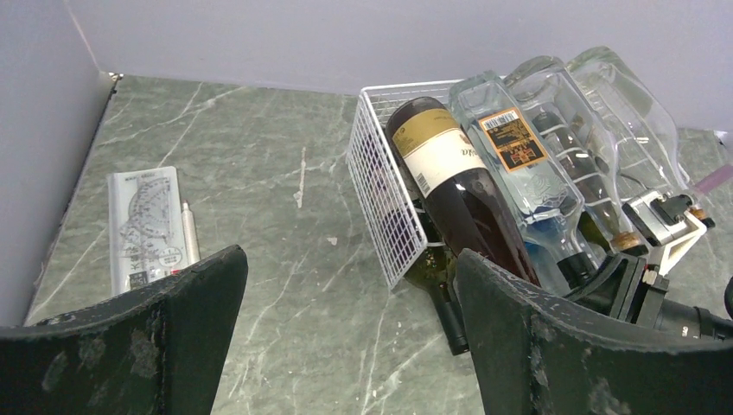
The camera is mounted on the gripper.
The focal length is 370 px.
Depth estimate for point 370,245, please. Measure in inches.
It's 19.6 inches away.

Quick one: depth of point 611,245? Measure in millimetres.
401 millimetres from the camera.

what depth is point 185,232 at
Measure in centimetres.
It's 45.9 centimetres away.

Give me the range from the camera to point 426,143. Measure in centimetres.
About 36.9 centimetres from the camera.

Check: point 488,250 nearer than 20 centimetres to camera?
nope

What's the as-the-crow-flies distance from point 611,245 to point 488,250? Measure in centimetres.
16.6 centimetres or so.

